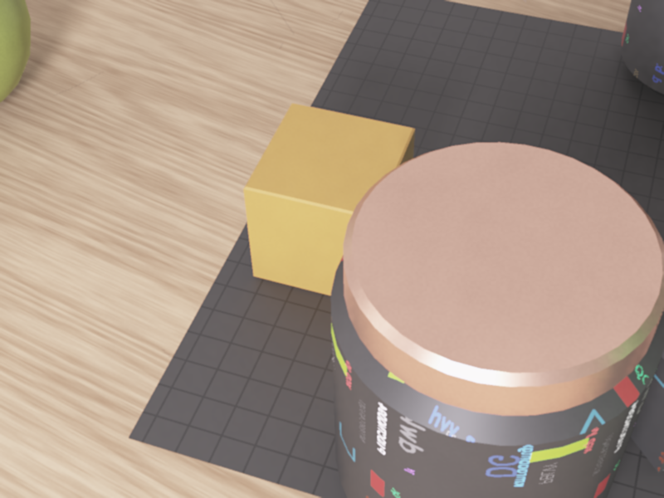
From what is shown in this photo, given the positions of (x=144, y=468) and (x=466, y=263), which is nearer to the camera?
(x=466, y=263)

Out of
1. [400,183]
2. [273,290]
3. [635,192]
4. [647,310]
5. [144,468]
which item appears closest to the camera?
[647,310]

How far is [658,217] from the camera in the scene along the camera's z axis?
14.28 inches

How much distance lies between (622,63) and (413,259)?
0.778ft

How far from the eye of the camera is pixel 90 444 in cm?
30.5

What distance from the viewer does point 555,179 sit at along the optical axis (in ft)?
0.794

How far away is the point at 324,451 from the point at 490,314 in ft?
0.344

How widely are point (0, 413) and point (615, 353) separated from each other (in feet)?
0.645

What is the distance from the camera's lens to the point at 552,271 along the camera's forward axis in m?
0.222

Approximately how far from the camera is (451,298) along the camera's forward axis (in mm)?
218

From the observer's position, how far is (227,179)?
381mm

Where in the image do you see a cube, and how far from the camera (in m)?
[315,191], 0.313 m

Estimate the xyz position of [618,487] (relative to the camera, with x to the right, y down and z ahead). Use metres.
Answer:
(0.084, 0.070, 0.291)

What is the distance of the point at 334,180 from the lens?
0.316m

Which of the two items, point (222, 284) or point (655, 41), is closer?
point (222, 284)

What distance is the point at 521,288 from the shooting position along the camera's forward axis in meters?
0.219

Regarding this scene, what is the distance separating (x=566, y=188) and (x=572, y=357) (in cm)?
5.0

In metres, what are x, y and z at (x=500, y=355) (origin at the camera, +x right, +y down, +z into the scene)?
(0.035, 0.022, 0.208)
